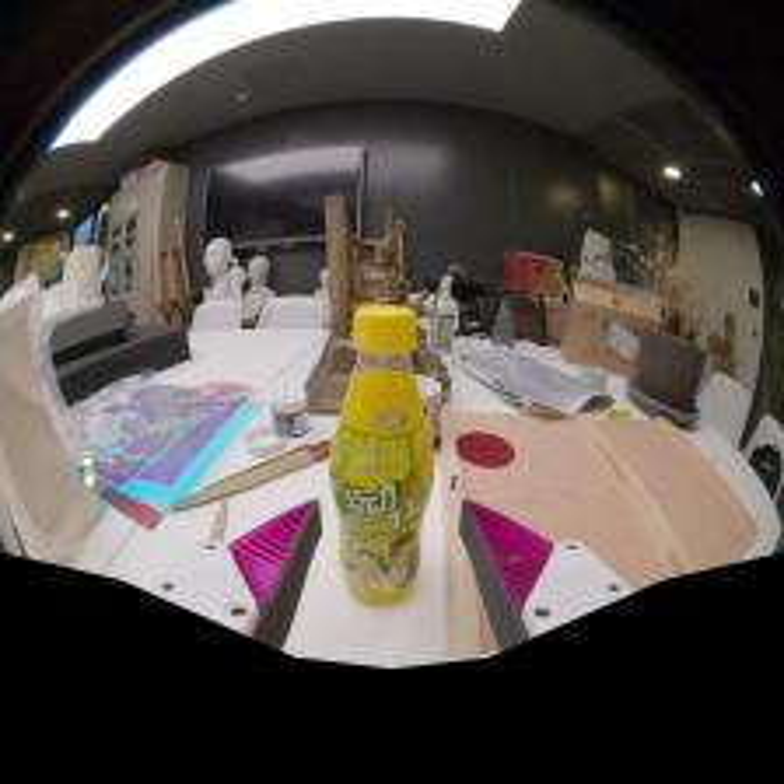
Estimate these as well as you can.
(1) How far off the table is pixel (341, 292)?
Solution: 0.192 meters.
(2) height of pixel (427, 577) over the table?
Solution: 0.000 meters.
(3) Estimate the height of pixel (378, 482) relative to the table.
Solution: 0.142 meters.
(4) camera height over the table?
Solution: 0.245 meters.
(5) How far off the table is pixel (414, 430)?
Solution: 0.166 meters.
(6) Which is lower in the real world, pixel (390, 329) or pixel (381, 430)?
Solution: Pixel (381, 430).
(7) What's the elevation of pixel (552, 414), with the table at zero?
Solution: 0.000 meters.
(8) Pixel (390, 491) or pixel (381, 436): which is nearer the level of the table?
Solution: Pixel (390, 491).
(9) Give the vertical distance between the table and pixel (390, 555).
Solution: 0.077 meters.
